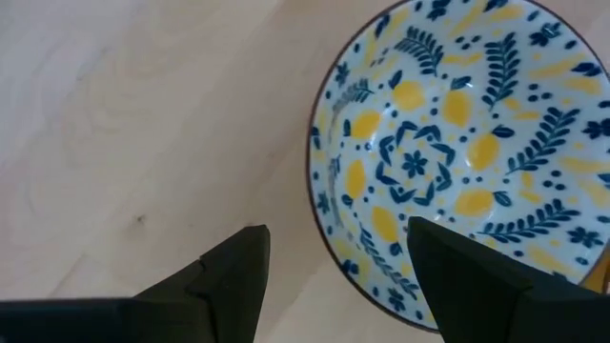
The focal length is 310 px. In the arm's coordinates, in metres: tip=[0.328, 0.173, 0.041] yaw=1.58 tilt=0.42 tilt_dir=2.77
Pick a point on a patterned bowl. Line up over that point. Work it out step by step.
Patterned bowl: at (460, 125)
Spot straight below the gripper: (336, 228)
Error right in the picture ≈ 0.070 m
Error up in the picture ≈ 0.044 m
Picture right, in the arm's axes = (cos(yaw), sin(yaw)) = (cos(1.58), sin(1.58)) = (-0.009, 1.000)
Picture up, in the arm's axes = (-sin(yaw), cos(yaw)) = (-1.000, -0.009)
Move = error right × picture right + error up × picture up = 0.070 × (-0.009, 1.000) + 0.044 × (-1.000, -0.009) = (-0.045, 0.070) m
Target = tip + move = (0.328, 0.173) + (-0.045, 0.070) = (0.283, 0.243) m
Distance to move = √((-0.045)² + 0.070²) = 0.083 m
Lined up before moving (within 0.02 m)? 0.083 ≥ 0.02, so no
